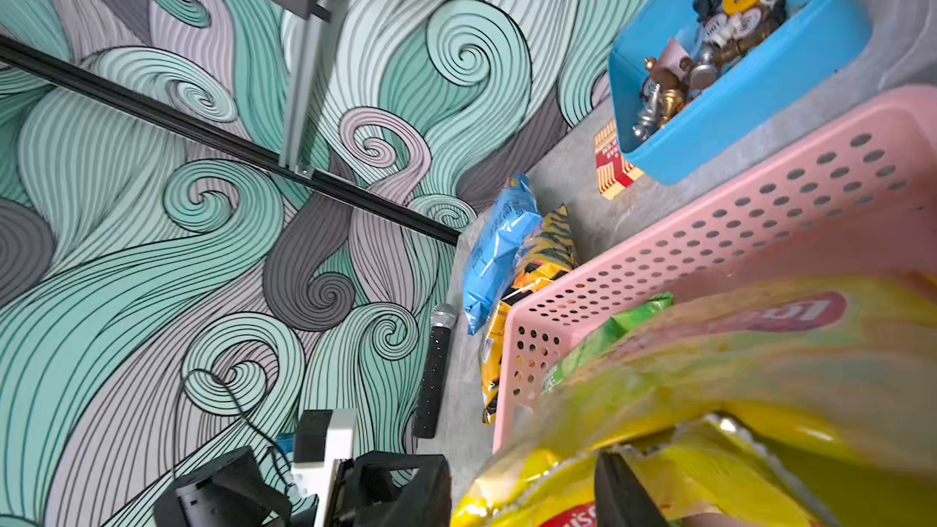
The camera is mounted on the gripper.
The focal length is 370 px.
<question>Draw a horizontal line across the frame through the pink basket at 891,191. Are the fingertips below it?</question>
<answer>Yes.</answer>
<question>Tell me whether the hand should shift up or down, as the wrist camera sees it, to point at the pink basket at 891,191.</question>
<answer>Nudge it up.</answer>
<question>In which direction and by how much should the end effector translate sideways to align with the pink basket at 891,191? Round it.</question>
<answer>About 20 centimetres right.</answer>
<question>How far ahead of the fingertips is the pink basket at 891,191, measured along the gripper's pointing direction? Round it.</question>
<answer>Estimated 14 centimetres.</answer>
